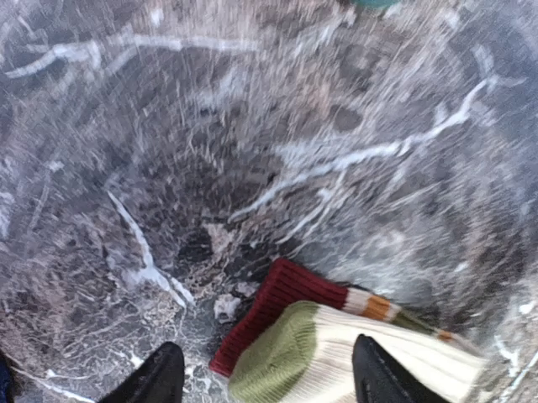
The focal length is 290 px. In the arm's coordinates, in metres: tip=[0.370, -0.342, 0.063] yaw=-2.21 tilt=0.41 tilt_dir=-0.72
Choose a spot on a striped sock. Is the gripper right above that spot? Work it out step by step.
Striped sock: pixel (288, 285)
Spot straight below the gripper: (264, 309)
Gap right in the image ~ 0.012 m
Gap up in the image ~ 0.012 m
Image right, in the arm's axes = (cos(yaw), sin(yaw)) = (cos(-2.21), sin(-2.21)) = (-0.597, -0.803)
Image up, in the arm's axes = (-sin(yaw), cos(yaw)) = (0.803, -0.597)
Move = gap right * image right + gap up * image up = 0.012 * (-0.597, -0.803) + 0.012 * (0.803, -0.597) = (0.002, -0.017) m
Goal = tip + move = (0.370, -0.342) + (0.002, -0.017) = (0.372, -0.359) m
Length of the move = sqrt(0.002**2 + (-0.017)**2) = 0.017 m
Lined up (within 0.02 m)? 0.017 < 0.02, so yes
